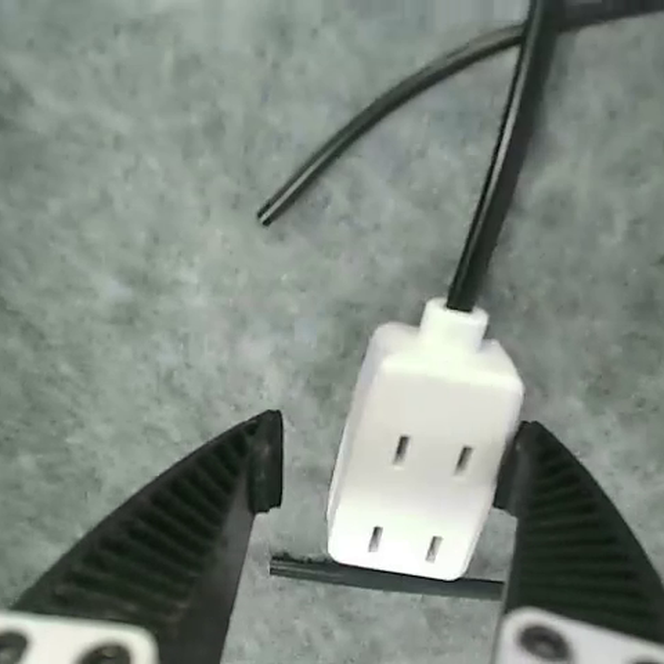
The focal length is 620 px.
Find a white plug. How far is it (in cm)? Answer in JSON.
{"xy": [439, 393], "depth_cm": 11.0}
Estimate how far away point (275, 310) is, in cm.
12.6
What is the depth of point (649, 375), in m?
0.131
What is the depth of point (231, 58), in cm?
10.7
